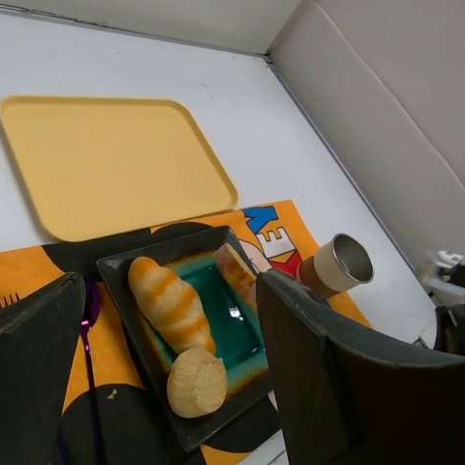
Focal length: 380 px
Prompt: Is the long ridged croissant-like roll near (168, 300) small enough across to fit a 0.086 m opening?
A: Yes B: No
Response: A

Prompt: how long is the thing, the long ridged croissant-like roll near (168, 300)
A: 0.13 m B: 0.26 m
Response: A

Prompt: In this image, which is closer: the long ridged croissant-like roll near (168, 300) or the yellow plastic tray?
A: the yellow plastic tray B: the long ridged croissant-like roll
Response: B

